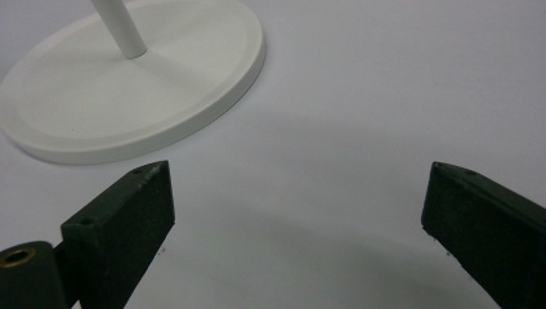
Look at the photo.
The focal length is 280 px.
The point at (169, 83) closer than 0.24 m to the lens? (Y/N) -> Y
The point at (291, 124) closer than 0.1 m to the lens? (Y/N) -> N
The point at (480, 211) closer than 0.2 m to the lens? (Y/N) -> Y
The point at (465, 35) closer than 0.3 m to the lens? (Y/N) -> Y
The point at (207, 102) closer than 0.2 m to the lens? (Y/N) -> Y
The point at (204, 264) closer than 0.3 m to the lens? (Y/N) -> Y
